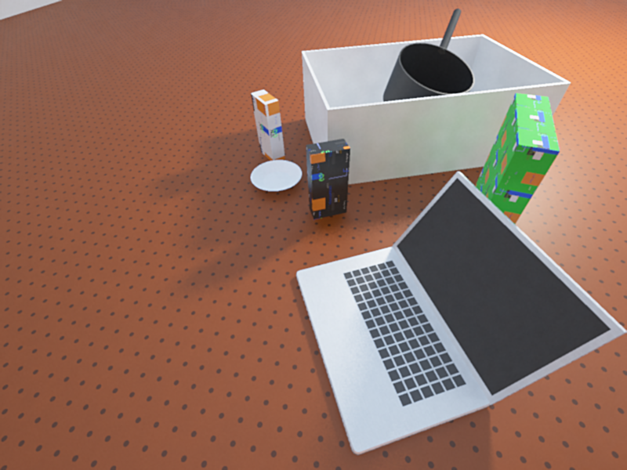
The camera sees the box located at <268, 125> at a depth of 86.4 cm.
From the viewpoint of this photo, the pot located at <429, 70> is 89.0 cm away.
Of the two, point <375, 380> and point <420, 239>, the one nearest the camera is point <375, 380>.
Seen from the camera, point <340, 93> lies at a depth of 109.2 cm.
